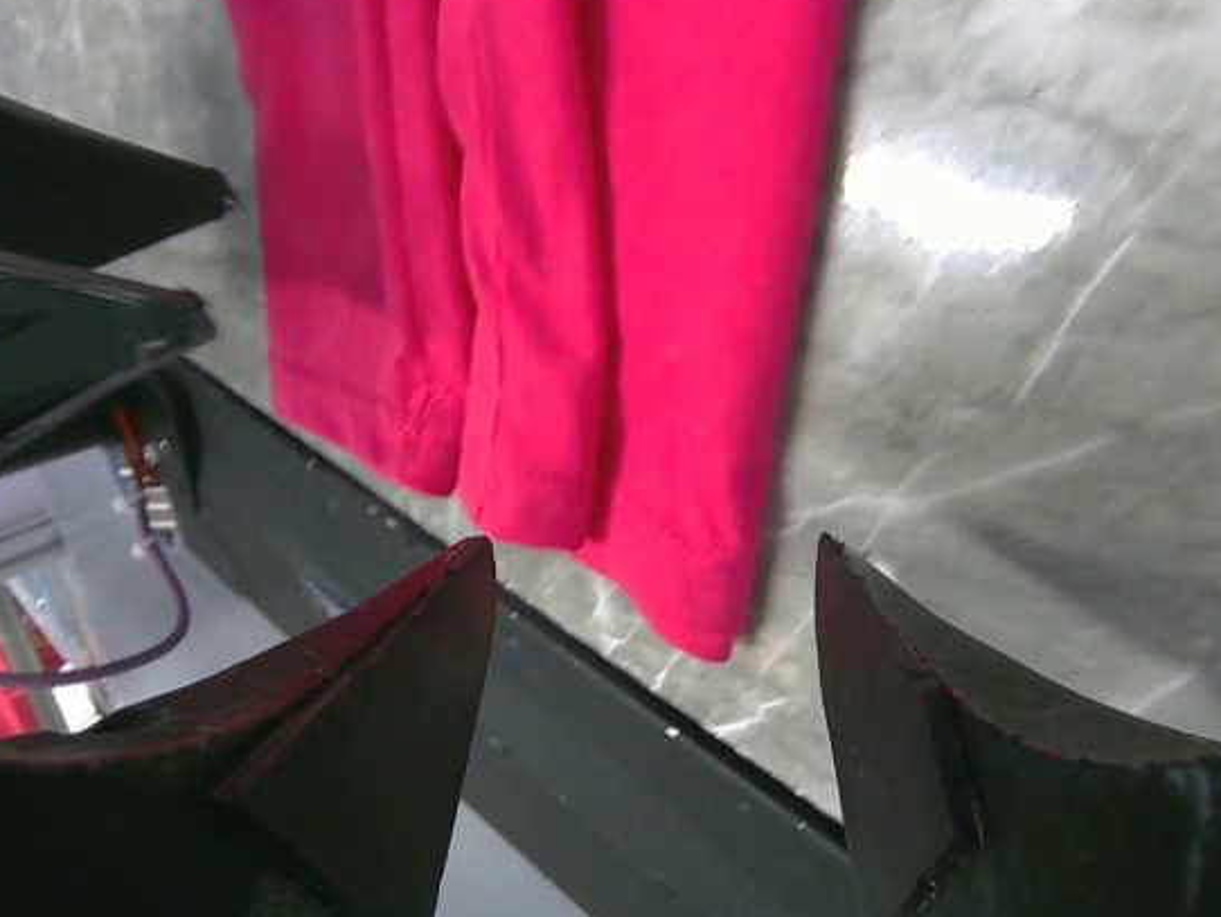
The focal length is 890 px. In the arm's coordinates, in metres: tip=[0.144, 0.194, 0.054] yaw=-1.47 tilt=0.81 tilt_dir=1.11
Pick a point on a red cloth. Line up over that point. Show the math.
Red cloth: pixel (541, 127)
Where the gripper would land: (803, 465)
Error right in the image ≈ -0.057 m
Error up in the image ≈ 0.061 m
Image right, in the arm's axes = (cos(yaw), sin(yaw)) = (cos(-1.47), sin(-1.47)) = (0.101, -0.995)
Image up, in the arm's axes = (-sin(yaw), cos(yaw)) = (0.995, 0.101)
Move = error right × image right + error up × image up = -0.057 × (0.101, -0.995) + 0.061 × (0.995, 0.101) = (0.055, 0.063) m
New position = tip + move = (0.144, 0.194) + (0.055, 0.063) = (0.199, 0.257) m
Distance to move = √(0.055² + 0.063²) = 0.084 m
Lined up already (within 0.02 m)? 0.084 ≥ 0.02, so no
